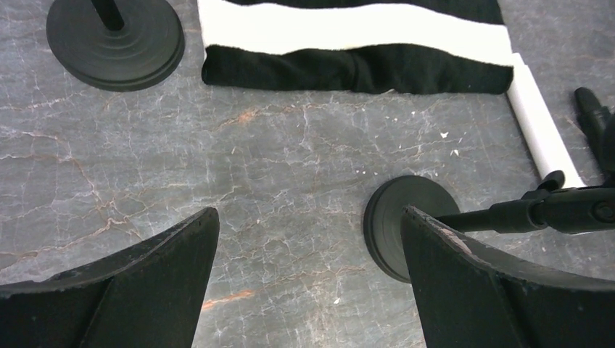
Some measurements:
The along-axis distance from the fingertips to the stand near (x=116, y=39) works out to 19.0 cm.
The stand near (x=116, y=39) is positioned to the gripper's left.
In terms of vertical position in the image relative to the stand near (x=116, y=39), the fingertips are further down.
